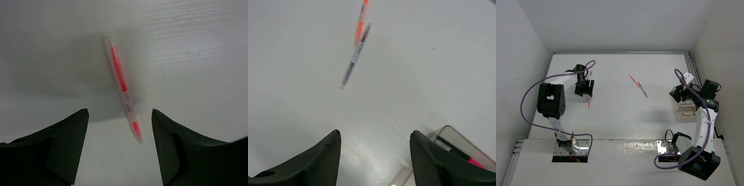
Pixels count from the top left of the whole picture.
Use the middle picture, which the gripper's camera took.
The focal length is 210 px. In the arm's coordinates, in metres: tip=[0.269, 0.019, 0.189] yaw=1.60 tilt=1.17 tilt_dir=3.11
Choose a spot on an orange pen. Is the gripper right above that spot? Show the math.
Orange pen: pixel (362, 16)
Going straight down, the gripper lands at: (359, 156)
Offset right in the picture ~ 0.002 m
Offset up in the picture ~ 0.281 m
Picture right, in the arm's axes = (cos(yaw), sin(yaw)) = (cos(1.60), sin(1.60)) = (-0.029, 1.000)
Picture up, in the arm's axes = (-sin(yaw), cos(yaw)) = (-1.000, -0.029)
Move = offset right * picture right + offset up * picture up = 0.002 * (-0.029, 1.000) + 0.281 * (-1.000, -0.029) = (-0.281, -0.006) m
New position = tip + move = (0.269, 0.019) + (-0.281, -0.006) = (-0.012, 0.013) m
Distance to move = sqrt((-0.281)**2 + (-0.006)**2) = 0.281 m
Lined up (within 0.02 m)? 0.281 >= 0.02, so no
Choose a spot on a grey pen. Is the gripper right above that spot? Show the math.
Grey pen: pixel (354, 58)
Going straight down, the gripper lands at: (359, 156)
Offset right in the picture ~ -0.012 m
Offset up in the picture ~ 0.182 m
Picture right, in the arm's axes = (cos(yaw), sin(yaw)) = (cos(1.60), sin(1.60)) = (-0.029, 1.000)
Picture up, in the arm's axes = (-sin(yaw), cos(yaw)) = (-1.000, -0.029)
Move = offset right * picture right + offset up * picture up = -0.012 * (-0.029, 1.000) + 0.182 * (-1.000, -0.029) = (-0.182, -0.017) m
New position = tip + move = (0.269, 0.019) + (-0.182, -0.017) = (0.087, 0.002) m
Distance to move = sqrt((-0.182)**2 + (-0.017)**2) = 0.183 m
Lined up (within 0.02 m)? 0.183 >= 0.02, so no
